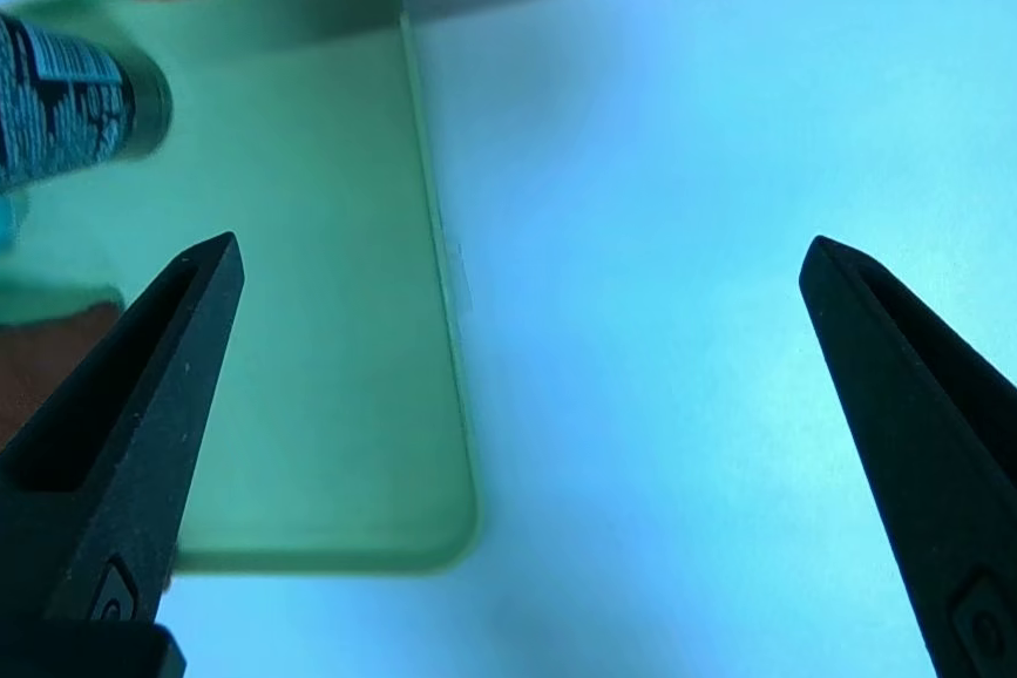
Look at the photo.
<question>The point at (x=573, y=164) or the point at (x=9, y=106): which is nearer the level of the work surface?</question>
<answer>The point at (x=573, y=164)</answer>
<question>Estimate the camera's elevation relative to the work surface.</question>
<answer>0.305 meters</answer>
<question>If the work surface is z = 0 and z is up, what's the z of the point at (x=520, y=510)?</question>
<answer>0.000 meters</answer>
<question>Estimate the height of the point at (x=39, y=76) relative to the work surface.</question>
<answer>0.075 meters</answer>
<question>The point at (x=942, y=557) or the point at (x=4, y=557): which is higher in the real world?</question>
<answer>The point at (x=4, y=557)</answer>
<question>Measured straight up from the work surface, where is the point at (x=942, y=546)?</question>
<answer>0.211 meters</answer>
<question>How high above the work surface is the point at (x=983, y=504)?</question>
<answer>0.218 meters</answer>
